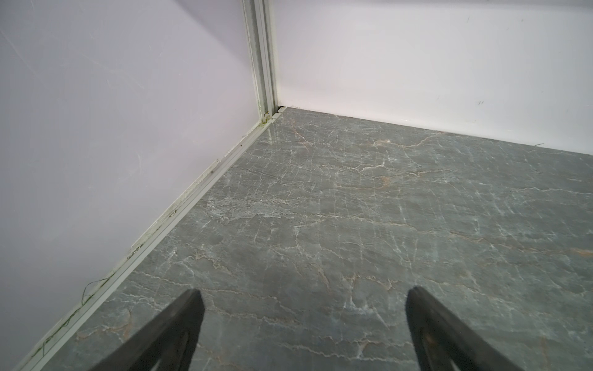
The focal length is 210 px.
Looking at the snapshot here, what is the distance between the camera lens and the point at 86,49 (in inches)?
7.39

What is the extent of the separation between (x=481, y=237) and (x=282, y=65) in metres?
0.421

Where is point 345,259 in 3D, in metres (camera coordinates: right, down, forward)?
(0.045, 0.071, 0.207)

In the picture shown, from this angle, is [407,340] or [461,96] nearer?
[407,340]

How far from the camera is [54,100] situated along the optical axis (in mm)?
176

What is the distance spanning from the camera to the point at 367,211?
0.249m

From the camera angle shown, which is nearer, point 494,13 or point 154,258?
point 154,258

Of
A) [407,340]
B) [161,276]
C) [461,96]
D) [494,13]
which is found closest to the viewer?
[407,340]

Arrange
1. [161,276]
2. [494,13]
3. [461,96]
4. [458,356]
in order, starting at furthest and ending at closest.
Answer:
[461,96], [494,13], [161,276], [458,356]

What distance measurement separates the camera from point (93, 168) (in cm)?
21.2

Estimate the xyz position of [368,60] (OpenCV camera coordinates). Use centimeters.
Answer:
(12.2, -20.5, 37.3)

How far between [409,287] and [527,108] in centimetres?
36.0

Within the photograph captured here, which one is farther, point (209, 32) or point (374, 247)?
point (209, 32)

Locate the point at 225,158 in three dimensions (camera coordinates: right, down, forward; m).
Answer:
(-0.141, -0.043, 0.392)

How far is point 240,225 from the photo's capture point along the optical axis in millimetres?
240

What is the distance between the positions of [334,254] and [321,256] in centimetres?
1.3

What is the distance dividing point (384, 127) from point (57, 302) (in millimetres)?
477

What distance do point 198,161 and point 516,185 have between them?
0.454 metres

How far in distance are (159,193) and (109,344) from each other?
0.168 metres

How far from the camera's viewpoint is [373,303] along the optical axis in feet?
0.586

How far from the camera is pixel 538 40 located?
0.286 m

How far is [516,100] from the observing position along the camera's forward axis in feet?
1.084

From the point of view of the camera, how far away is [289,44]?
40.4 centimetres
